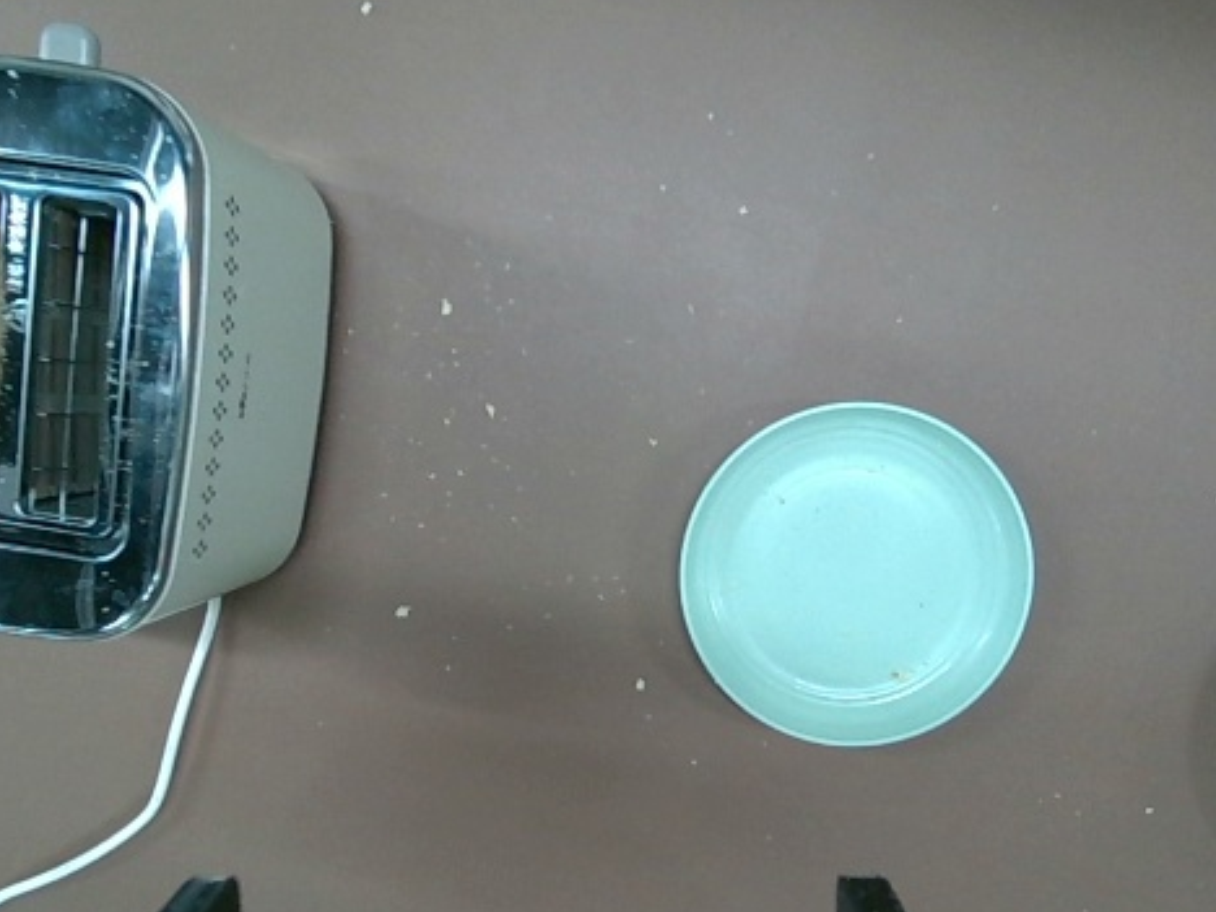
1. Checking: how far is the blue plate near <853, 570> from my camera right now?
58.6 centimeters
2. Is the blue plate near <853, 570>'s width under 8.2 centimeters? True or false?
false
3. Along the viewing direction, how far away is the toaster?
43.3 centimeters
